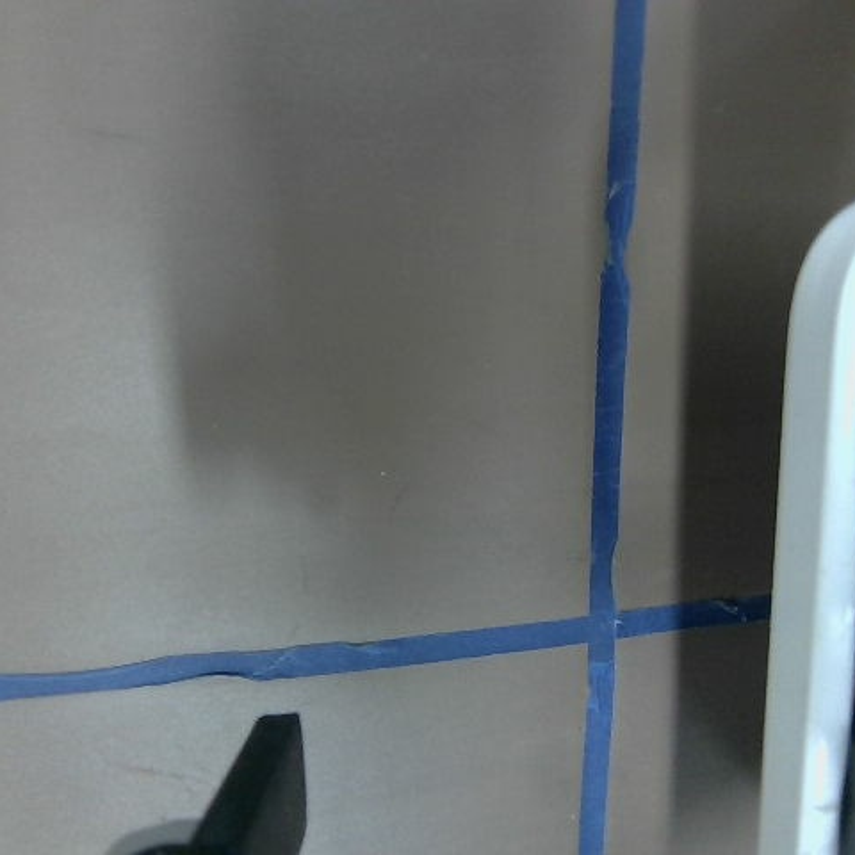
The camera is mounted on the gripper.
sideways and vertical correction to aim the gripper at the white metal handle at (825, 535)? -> Right 2.1 in, up 1.5 in.
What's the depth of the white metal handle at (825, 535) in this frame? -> 6.2 in.
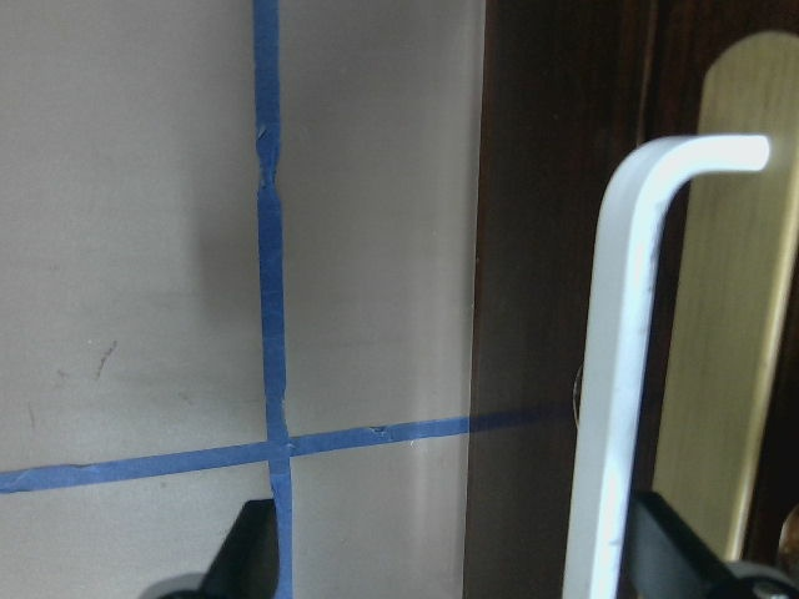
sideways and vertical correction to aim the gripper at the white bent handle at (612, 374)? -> Right 1.4 in, up 1.7 in.
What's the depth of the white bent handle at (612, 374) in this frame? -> 5.3 in.
